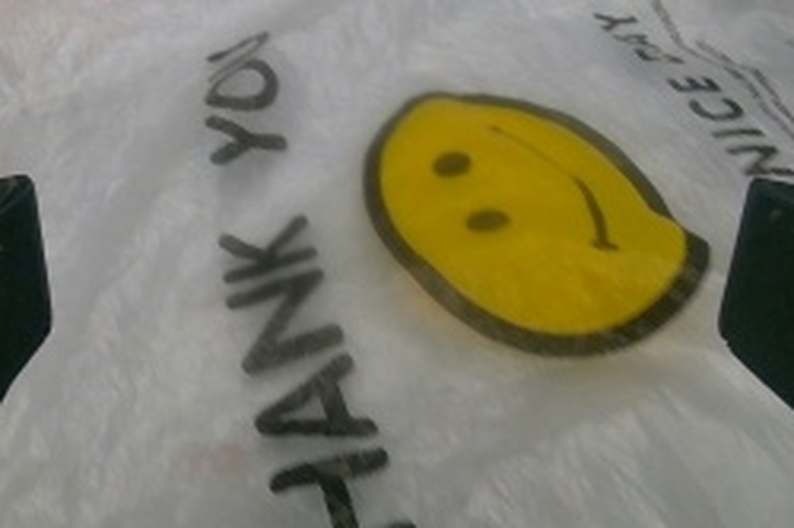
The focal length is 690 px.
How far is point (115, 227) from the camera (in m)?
0.222
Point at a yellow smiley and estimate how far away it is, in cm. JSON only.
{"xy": [525, 221], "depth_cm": 20.7}
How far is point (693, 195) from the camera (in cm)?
21.8
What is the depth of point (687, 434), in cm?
16.6
